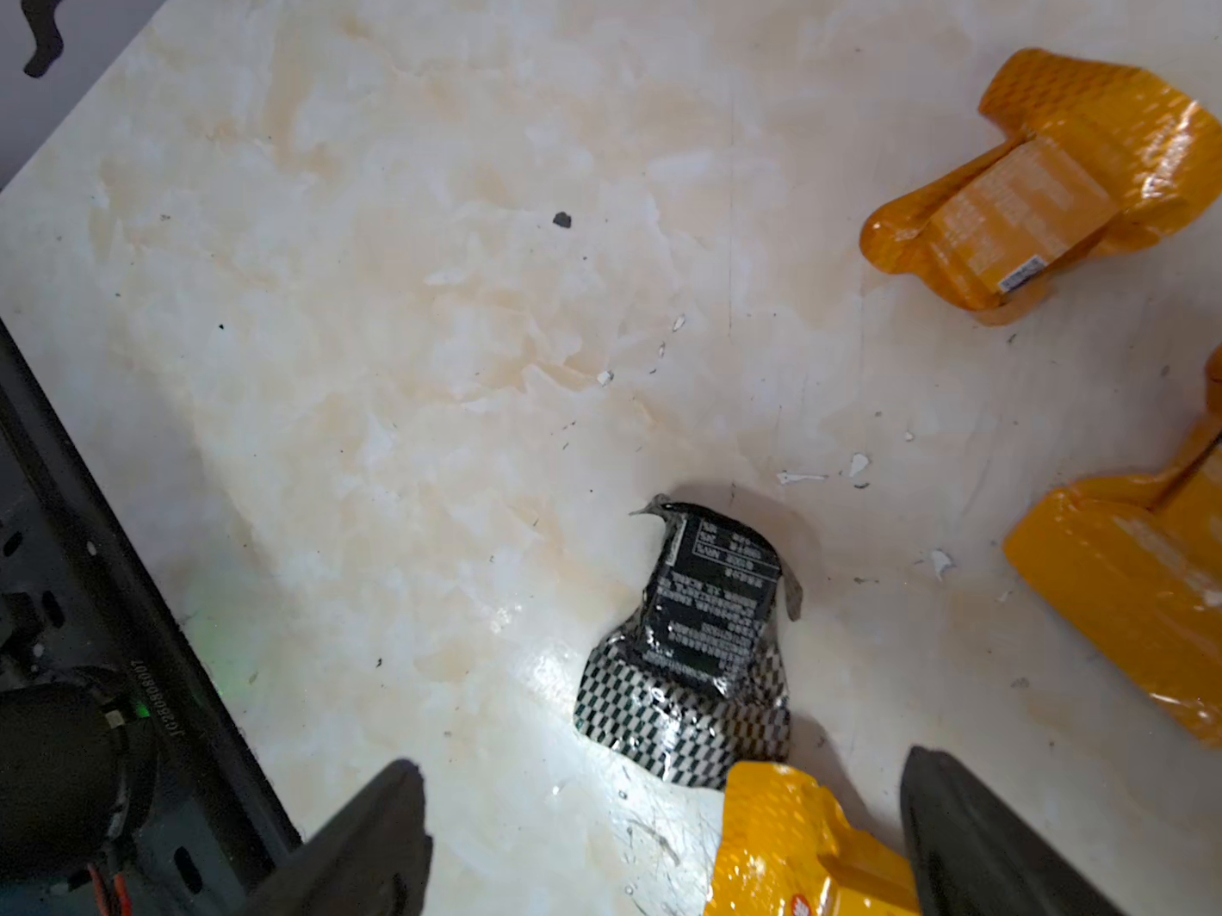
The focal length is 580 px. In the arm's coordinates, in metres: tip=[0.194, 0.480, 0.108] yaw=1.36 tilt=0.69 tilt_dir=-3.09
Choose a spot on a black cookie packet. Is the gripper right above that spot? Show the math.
Black cookie packet: pixel (684, 701)
Spot straight below the gripper: (725, 701)
Gap right in the image ≈ -0.012 m
Gap up in the image ≈ -0.001 m
Image right, in the arm's axes = (cos(yaw), sin(yaw)) = (cos(1.36), sin(1.36)) = (0.209, 0.978)
Image up, in the arm's axes = (-sin(yaw), cos(yaw)) = (-0.978, 0.209)
Move = gap right · image right + gap up · image up = -0.012 · (0.209, 0.978) + (-0.001) · (-0.978, 0.209) = (-0.002, -0.012) m
New position = tip + move = (0.194, 0.480) + (-0.002, -0.012) = (0.192, 0.468) m
Distance to move = √((-0.002)² + (-0.012)²) = 0.012 m
Lined up (within 0.02 m)? 0.012 < 0.02, so yes
